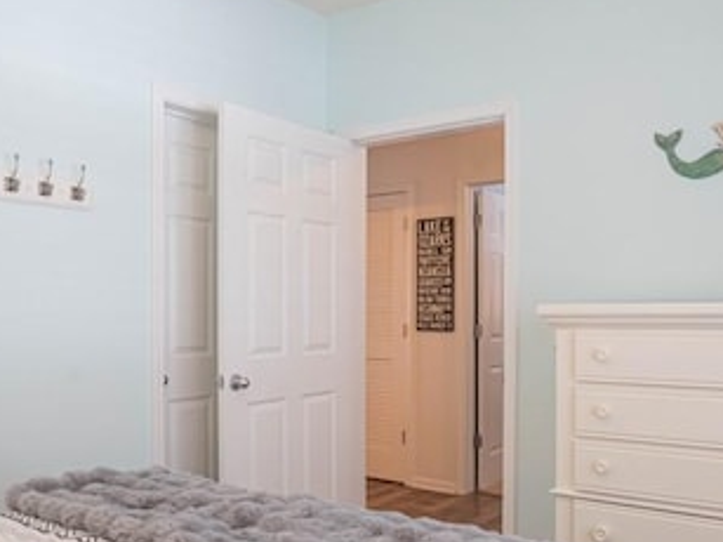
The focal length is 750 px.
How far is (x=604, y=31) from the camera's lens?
3022mm

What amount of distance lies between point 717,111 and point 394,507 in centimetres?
286

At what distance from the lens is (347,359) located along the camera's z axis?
143 inches

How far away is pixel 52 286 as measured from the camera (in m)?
2.61

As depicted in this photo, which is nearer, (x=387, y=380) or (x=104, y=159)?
(x=104, y=159)

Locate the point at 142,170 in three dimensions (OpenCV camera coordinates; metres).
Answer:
(-0.84, -0.38, 2.93)

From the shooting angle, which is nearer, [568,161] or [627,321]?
[627,321]

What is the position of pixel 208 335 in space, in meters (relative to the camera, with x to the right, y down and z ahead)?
(-0.67, 0.29, 3.29)

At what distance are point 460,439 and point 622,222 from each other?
2.30 m

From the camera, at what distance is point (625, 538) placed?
7.83 feet

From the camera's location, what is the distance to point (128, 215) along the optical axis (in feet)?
9.43

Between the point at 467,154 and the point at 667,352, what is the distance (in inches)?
109

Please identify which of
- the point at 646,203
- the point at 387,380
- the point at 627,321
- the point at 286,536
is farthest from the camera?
the point at 387,380

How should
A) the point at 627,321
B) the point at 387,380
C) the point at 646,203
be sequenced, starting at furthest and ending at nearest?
the point at 387,380 > the point at 646,203 > the point at 627,321

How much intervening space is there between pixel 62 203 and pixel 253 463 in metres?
1.25

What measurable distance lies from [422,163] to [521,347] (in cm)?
224

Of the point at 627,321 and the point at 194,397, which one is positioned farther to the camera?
the point at 194,397

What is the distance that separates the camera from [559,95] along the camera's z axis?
10.2 feet

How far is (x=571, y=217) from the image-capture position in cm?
307

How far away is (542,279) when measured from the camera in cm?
312

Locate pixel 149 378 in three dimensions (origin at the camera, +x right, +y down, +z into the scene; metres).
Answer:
(-0.82, 0.42, 2.90)

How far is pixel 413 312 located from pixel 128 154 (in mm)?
2653

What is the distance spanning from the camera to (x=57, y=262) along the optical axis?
2631 mm
